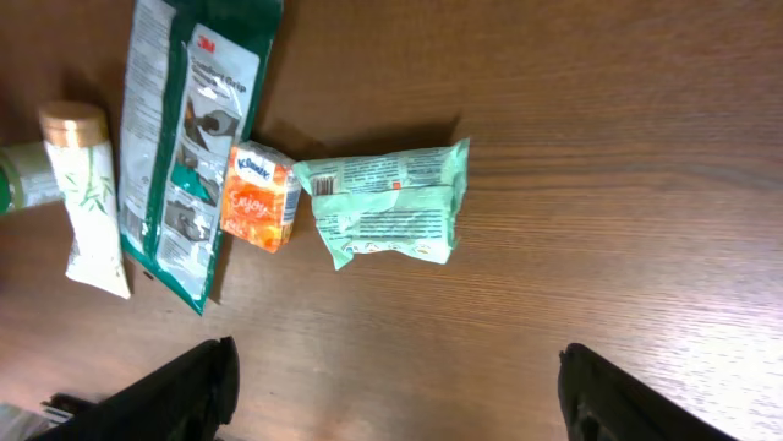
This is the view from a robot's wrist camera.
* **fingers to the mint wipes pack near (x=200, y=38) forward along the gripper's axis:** 25.2 centimeters
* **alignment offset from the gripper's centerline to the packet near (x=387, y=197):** Left: 0.2 centimeters / down: 2.0 centimeters
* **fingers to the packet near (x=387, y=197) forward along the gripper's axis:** 16.0 centimeters
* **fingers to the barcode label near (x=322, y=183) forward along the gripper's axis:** 18.1 centimeters
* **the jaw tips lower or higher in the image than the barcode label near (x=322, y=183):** Lower
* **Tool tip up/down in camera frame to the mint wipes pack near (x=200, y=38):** Up
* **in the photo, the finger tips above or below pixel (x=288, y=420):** Above
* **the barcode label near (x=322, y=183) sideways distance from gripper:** Left: 4.5 centimeters
